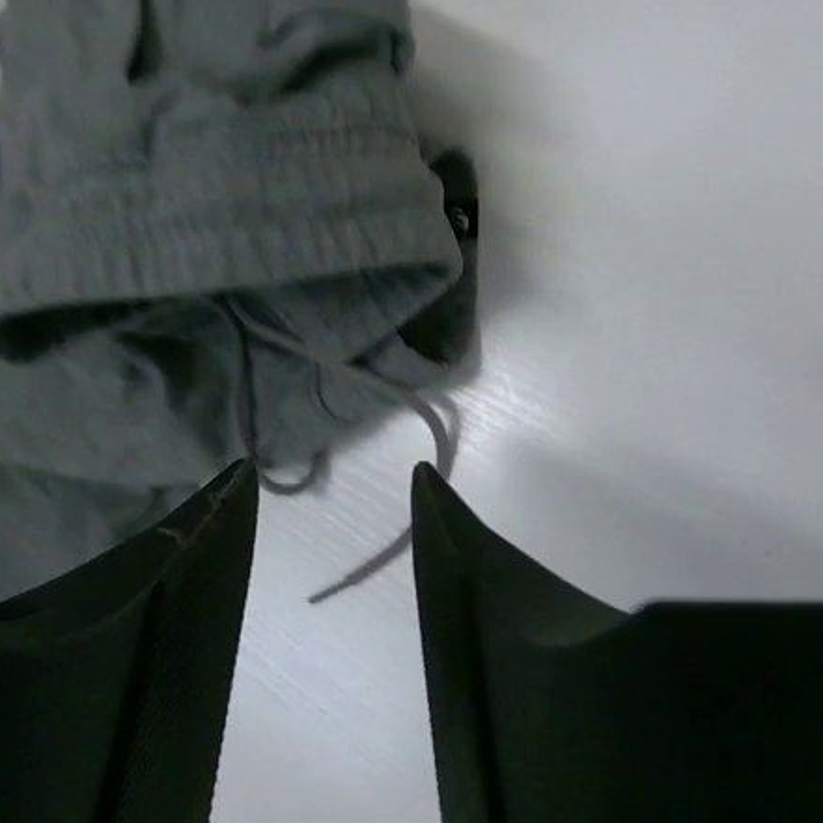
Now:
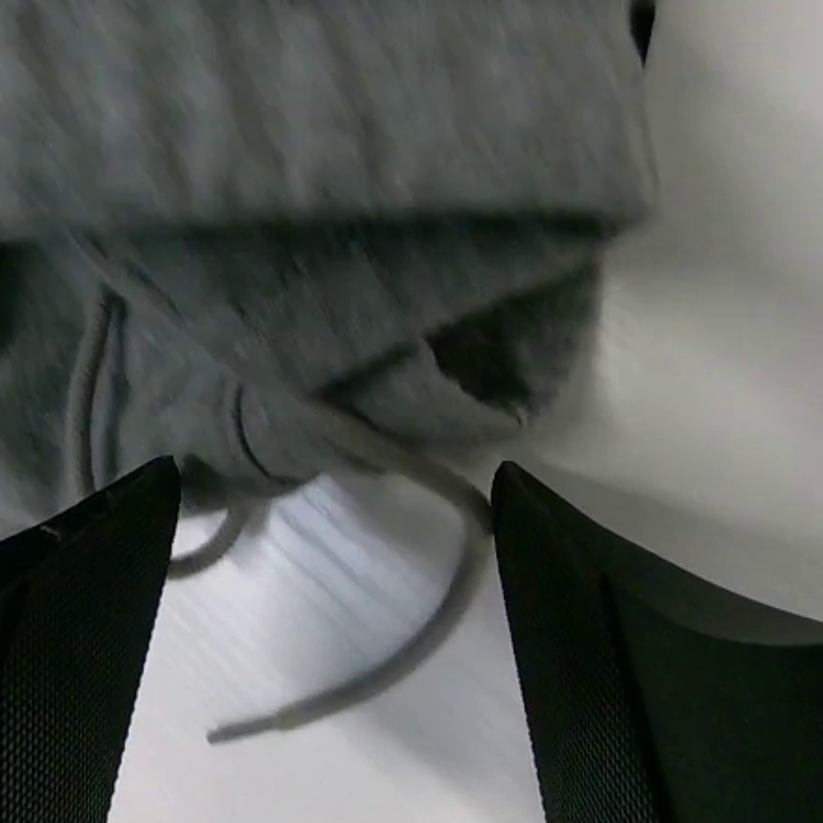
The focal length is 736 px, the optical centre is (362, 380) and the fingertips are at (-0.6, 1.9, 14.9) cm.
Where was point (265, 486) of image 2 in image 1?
[339, 425]
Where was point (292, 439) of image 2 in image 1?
[348, 396]
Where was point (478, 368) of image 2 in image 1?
[425, 344]
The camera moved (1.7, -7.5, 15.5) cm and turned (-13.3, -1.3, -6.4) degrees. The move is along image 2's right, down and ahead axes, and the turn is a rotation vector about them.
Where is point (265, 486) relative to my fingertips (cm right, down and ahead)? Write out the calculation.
In image 1: (339, 425)
Lens distortion: small
Corrected for the turn = (339, 425) rotated by (13.3, 1.3, 6.4) degrees = (360, 251)
Disparity in y = 251 - 486 = -235 px
Pixels from centre = 251 - 380 = -129 px
Depth = (focal length · move down - pixels from centre · move ahead) / disparity = (736 · (-7.5) - (-129) · 15.5) / (-235) = (-5520 - (-1999.5)) / (-235) = -3520.5 / (-235) = 15.0 cm
Right of the camera = (x - centre x) · depth / focal length = (265 - 362) · 15.0 / 736 = -2.0 cm
Down from the camera = (y - centre y) · depth / focal length = (486 - 380) · 15.0 / 736 = 2.2 cm
Offset = (right, down, depth) - fingertips = (-2.0, 2.2, 15.0) - (-0.6, 1.9, 14.9) = (-1.4, 0.3, 0.1) cm
If I closed now, would that point be between the fingertips? yes
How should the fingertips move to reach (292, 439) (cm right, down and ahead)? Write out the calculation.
In image 1: (348, 396)
Lens distortion: small
Corrected for the turn = (348, 396) rotated by (13.3, 1.3, 6.4) degrees = (373, 222)
Disparity in y = 222 - 439 = -217 px
Pixels from centre = 222 - 380 = -158 px
Depth = (focal length · move down - pixels from centre · move ahead) / disparity = (736 · (-7.5) - (-158) · 15.5) / (-217) = (-5520 - (-2449)) / (-217) = -3071 / (-217) = 14.2 cm
Right of the camera = (x - centre x) · depth / focal length = (292 - 362) · 14.2 / 736 = -1.4 cm
Down from the camera = (y - centre y) · depth / focal length = (439 - 380) · 14.2 / 736 = 1.1 cm
Offset = (right, down, depth) - fingertips = (-1.4, 1.1, 14.2) - (-0.6, 1.9, 14.9) = (-0.8, -0.8, -0.7) cm
If I closed now, would that point be between the fingertips? maybe
